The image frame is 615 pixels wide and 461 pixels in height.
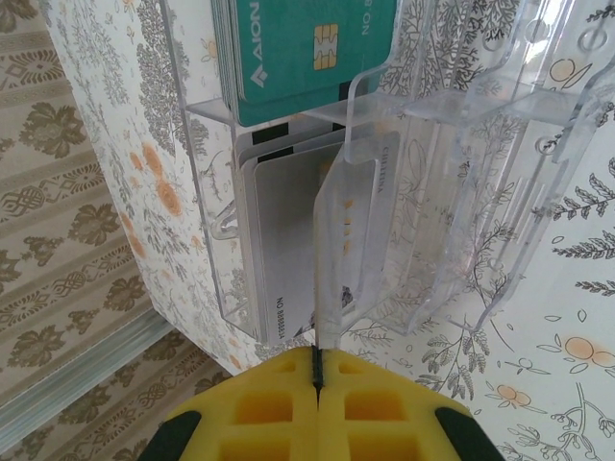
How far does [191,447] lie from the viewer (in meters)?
0.055

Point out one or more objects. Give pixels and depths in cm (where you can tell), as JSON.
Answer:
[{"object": "clear tray", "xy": [461, 192]}, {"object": "pale card", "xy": [283, 230], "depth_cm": 12.8}, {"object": "teal card", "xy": [307, 58], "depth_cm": 9.8}]

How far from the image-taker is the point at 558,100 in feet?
0.438

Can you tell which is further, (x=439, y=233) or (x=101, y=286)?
(x=101, y=286)

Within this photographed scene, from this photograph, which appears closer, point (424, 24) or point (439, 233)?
point (424, 24)

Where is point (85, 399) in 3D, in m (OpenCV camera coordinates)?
(-0.346, 0.258, 0.568)

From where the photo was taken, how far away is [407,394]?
0.068 m

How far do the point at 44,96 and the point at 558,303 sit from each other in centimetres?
53.3

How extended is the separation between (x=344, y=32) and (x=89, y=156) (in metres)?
0.500

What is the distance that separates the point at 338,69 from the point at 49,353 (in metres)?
0.640

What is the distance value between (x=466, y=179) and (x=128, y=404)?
23.43 inches

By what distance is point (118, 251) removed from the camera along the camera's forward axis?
58.1cm

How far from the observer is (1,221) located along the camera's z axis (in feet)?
1.458

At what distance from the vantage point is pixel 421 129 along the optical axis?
172mm

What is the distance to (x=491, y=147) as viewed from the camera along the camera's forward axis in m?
0.156

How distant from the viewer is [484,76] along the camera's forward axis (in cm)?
14.4

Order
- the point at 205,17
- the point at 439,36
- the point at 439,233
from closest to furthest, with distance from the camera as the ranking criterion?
the point at 439,36, the point at 439,233, the point at 205,17

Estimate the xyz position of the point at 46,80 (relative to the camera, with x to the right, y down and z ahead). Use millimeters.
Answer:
(-304, -174, 427)
